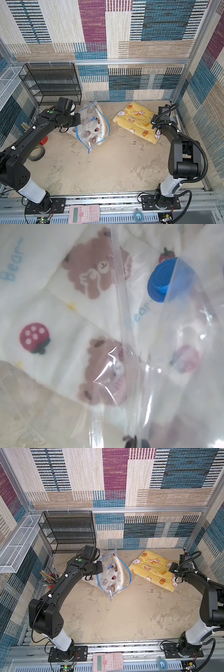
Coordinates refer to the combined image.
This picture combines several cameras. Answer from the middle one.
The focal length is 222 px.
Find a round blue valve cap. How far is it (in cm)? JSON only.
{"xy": [163, 282], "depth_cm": 26.1}
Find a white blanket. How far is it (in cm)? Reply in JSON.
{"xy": [44, 296], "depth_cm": 26.2}
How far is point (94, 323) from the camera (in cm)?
26.7
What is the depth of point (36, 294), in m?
0.260
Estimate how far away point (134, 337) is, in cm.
27.2
